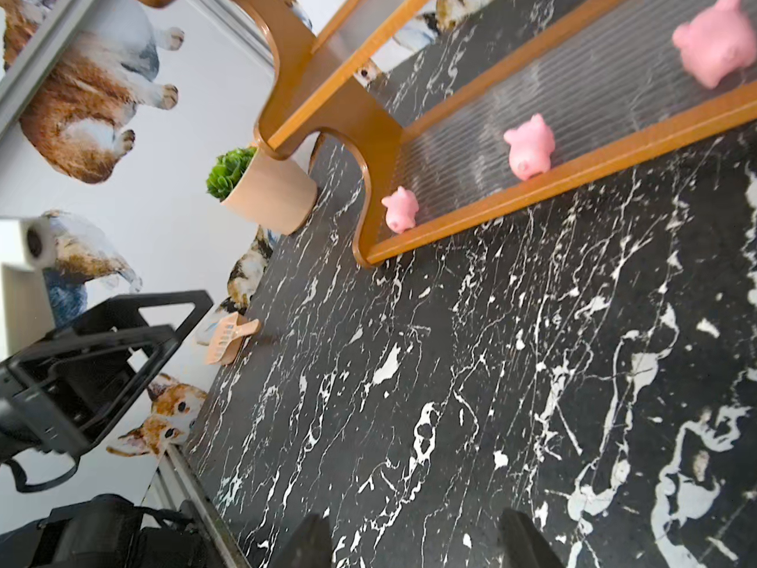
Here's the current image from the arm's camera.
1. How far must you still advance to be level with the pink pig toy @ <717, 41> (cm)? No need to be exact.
19
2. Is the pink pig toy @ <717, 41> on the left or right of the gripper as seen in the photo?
right
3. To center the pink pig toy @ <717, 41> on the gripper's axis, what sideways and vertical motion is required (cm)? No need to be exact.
right 16, up 11
